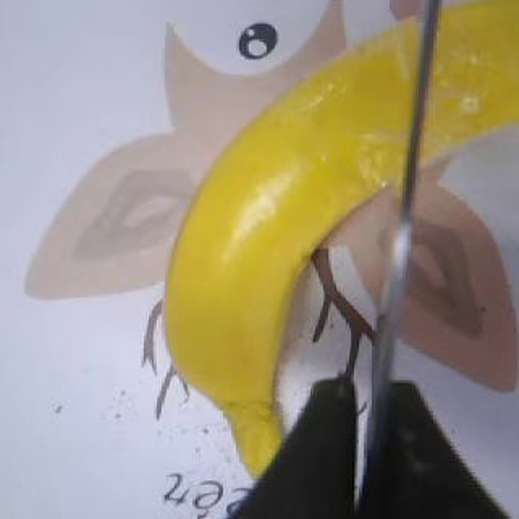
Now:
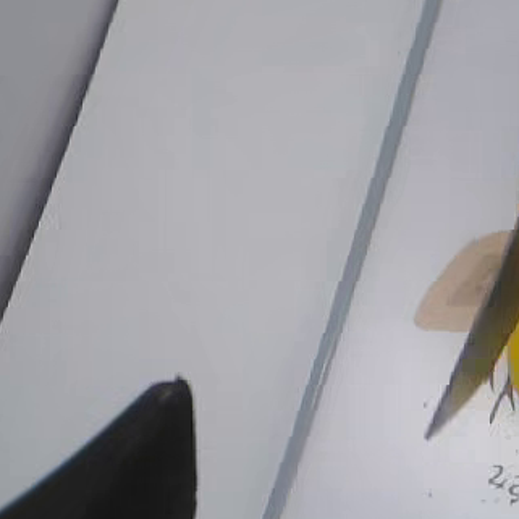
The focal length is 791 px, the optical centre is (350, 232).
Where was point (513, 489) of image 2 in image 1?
[199, 501]
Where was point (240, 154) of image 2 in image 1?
out of view
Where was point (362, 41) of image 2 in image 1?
out of view
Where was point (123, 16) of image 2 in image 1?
out of view
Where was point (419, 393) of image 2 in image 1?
[48, 391]
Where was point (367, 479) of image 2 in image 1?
out of view
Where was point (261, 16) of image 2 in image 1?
out of view
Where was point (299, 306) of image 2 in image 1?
out of view
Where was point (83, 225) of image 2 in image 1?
out of view
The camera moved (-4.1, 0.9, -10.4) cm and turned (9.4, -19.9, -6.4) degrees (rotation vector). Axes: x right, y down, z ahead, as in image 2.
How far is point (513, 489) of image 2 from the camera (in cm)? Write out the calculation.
Same point in image 1: (199, 501)
Lens distortion: small
Without the rotation = (199, 501) rotated by (-9.4, 19.9, 6.4) degrees = (437, 648)
Shift in y = 648 - 489 = 159 px
Pixels from centre = 648 - 232 = 416 px
Depth = (focal length * move down - pixels from centre * move ahead) / shift = (791 * 0.9 - 416 * (-10.4)) / 159 = (711.9 - (-4326.4)) / 159 = 5038.3 / 159 = 31.7 cm
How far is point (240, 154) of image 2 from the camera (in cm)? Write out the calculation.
Same point in image 1: out of view, so can't triangulate
Depth by eye: about 38.6 cm
